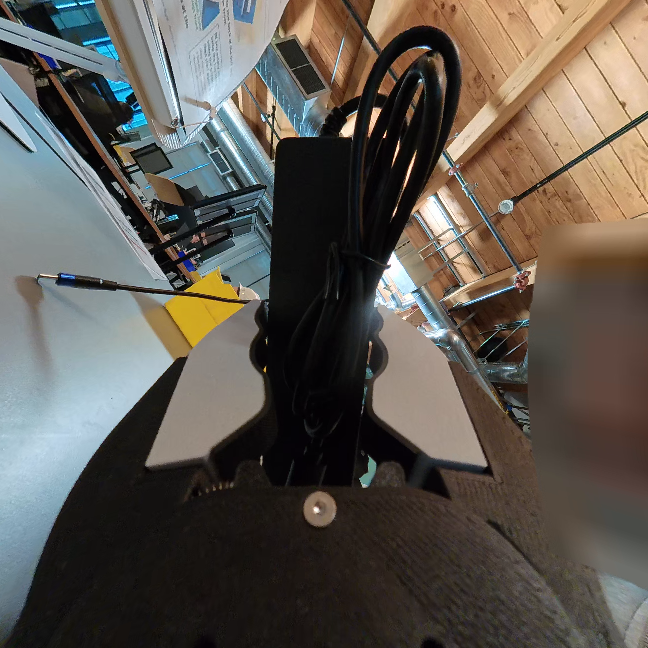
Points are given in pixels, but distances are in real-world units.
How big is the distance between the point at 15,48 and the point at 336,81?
3.248 meters

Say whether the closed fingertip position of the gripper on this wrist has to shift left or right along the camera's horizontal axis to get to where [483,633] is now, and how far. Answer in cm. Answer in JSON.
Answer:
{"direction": "right", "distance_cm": 2.3}

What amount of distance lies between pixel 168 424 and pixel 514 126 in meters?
3.076

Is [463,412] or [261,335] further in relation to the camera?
[261,335]

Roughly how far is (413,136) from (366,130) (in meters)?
0.015

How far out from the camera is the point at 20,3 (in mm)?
3396

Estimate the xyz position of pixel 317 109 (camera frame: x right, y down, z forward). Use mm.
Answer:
(-65, -2236, 2838)

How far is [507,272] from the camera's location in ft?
8.773

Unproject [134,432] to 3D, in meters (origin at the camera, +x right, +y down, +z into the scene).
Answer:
(-0.047, 0.027, 0.068)

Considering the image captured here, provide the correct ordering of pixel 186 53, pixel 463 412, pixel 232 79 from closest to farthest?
pixel 463 412 → pixel 186 53 → pixel 232 79

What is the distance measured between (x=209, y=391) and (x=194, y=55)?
0.387m

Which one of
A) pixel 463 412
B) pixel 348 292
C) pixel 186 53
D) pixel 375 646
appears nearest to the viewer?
pixel 375 646

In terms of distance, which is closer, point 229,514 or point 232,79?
point 229,514

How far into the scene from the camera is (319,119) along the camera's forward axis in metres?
2.845

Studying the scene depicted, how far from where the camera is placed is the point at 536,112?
2.024 m

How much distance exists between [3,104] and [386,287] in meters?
3.339

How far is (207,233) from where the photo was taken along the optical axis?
56.10 inches

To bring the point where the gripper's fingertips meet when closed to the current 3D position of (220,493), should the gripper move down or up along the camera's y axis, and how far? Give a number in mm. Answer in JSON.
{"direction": "down", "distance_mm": 42}

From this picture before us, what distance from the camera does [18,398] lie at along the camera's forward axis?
0.296 ft

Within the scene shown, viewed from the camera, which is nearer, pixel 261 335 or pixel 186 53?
pixel 261 335

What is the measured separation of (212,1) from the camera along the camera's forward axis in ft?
0.895

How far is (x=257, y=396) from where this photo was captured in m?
0.077

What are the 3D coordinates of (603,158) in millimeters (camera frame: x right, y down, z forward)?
(1923, -1140, 1868)

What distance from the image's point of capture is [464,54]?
2.192 metres

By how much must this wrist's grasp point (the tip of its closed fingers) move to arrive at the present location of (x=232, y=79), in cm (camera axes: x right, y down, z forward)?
(-12.4, -32.8, 23.0)

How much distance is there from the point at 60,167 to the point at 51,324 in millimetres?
371

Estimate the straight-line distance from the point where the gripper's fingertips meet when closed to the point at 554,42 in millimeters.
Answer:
2444
